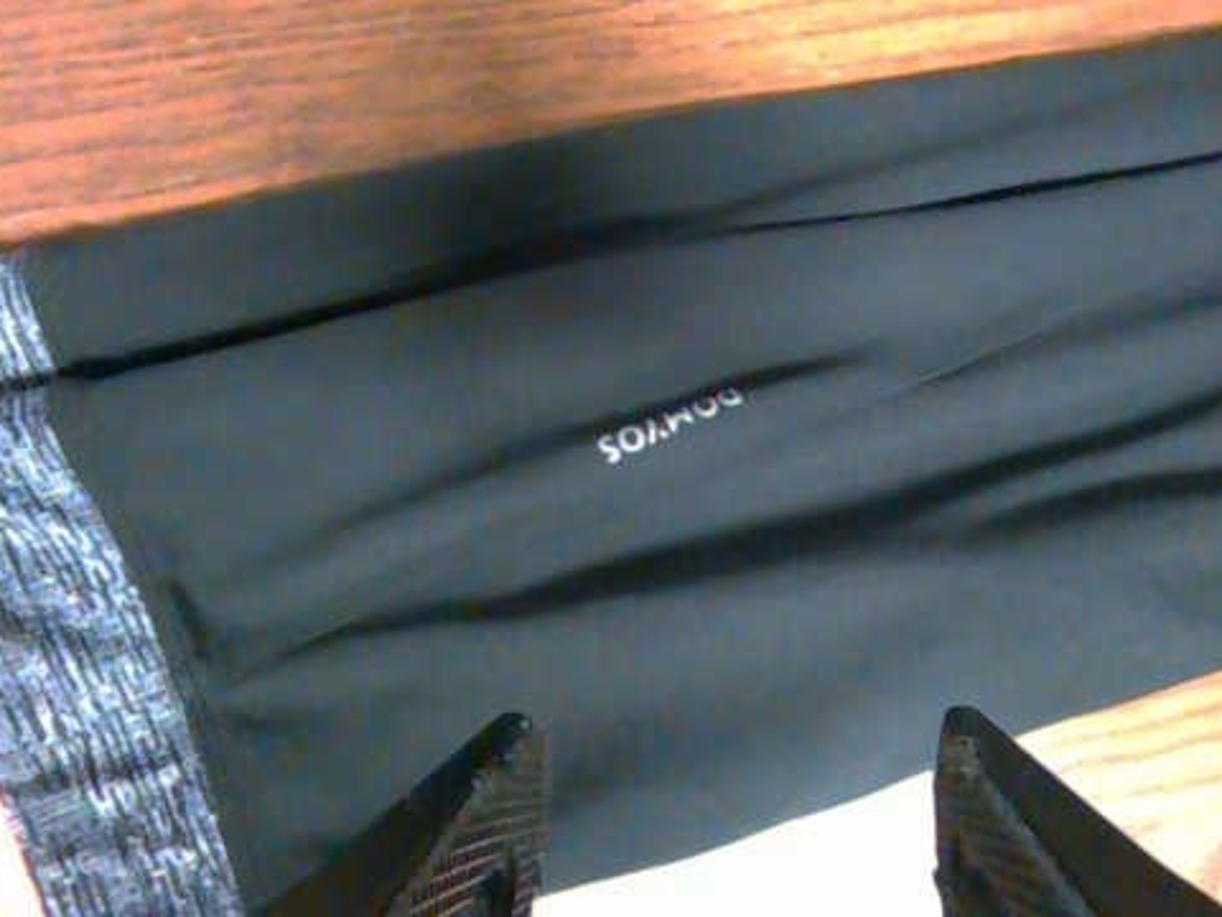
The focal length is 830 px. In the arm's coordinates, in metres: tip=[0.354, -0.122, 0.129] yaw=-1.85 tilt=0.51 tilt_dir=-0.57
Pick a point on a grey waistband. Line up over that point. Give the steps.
Grey waistband: pixel (26, 561)
Spot straight below the gripper: (640, 596)
Offset right in the image ~ -0.141 m
Offset up in the image ~ 0.013 m
Image right, in the arm's axes = (cos(yaw), sin(yaw)) = (cos(-1.85), sin(-1.85)) = (-0.276, -0.961)
Image up, in the arm's axes = (-sin(yaw), cos(yaw)) = (0.961, -0.276)
Move = offset right * image right + offset up * image up = -0.141 * (-0.276, -0.961) + 0.013 * (0.961, -0.276) = (0.051, 0.132) m
Target = tip + move = (0.354, -0.122) + (0.051, 0.132) = (0.405, 0.010) m
Distance to move = sqrt(0.051**2 + 0.132**2) = 0.142 m
Lined up to begin with (within 0.02 m)? 0.142 >= 0.02, so no
